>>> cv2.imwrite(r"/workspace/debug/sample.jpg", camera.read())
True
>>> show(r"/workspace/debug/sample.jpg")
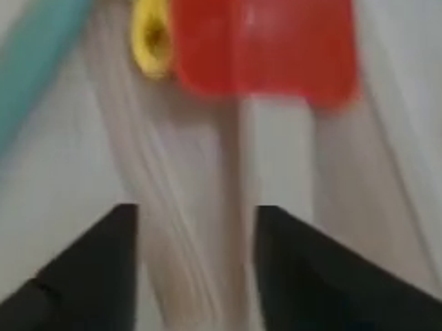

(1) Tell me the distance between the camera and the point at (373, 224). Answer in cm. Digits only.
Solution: 17.8
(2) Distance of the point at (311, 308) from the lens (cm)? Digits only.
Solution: 8.1
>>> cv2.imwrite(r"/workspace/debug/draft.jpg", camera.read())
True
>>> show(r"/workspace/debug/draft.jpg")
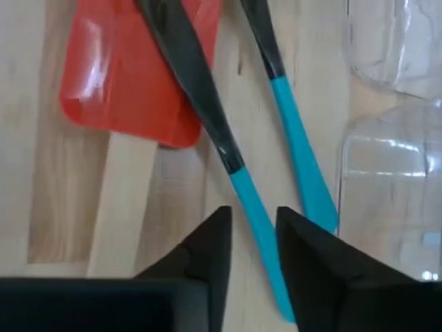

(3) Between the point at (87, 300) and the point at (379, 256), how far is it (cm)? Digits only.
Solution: 22.1
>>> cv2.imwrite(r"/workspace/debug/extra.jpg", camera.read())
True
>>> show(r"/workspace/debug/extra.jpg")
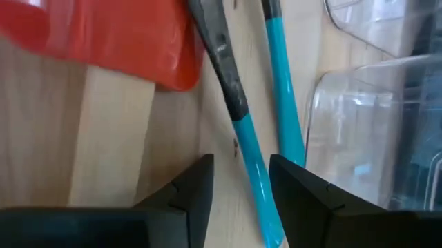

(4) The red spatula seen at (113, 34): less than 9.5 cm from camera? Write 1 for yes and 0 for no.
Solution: 1
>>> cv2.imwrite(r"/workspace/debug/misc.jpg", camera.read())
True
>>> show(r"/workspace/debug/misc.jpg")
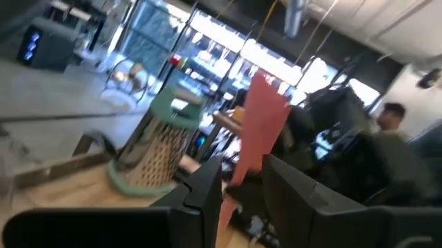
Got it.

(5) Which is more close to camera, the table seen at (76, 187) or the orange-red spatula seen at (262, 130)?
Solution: orange-red spatula
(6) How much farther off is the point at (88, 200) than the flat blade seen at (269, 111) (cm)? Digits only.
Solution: 29.2
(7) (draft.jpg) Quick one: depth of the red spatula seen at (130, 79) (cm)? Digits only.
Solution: 12.7
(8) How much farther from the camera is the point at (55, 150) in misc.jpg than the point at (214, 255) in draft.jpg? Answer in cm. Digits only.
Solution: 164.0
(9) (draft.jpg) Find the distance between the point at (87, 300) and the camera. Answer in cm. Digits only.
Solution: 3.5
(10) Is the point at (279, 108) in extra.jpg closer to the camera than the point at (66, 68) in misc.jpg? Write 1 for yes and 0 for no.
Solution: 1
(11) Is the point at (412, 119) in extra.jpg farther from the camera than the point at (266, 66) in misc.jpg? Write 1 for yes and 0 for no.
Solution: 0
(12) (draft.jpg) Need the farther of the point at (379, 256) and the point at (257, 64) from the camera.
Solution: point at (379, 256)
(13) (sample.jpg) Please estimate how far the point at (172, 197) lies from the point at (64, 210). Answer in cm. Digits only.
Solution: 3.0
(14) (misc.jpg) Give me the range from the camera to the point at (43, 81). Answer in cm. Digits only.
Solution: 257.6
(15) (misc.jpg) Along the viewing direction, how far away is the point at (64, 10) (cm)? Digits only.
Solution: 283.4
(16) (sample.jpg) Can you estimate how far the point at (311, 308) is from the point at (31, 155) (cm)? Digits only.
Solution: 10.0
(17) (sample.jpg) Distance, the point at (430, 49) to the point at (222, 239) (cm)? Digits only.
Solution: 8.6
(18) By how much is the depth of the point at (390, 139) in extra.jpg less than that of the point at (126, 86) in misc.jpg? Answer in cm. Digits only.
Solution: 332.5
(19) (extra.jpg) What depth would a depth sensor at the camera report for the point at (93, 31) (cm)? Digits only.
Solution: 5.9
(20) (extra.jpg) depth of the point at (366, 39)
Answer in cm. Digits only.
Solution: 21.0
